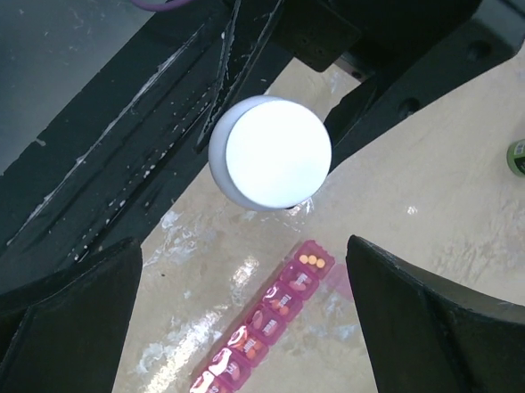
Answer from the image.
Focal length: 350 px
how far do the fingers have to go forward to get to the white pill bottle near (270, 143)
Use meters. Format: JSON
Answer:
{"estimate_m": 0.013}
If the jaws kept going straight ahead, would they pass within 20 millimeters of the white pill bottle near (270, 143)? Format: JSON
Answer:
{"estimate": false}
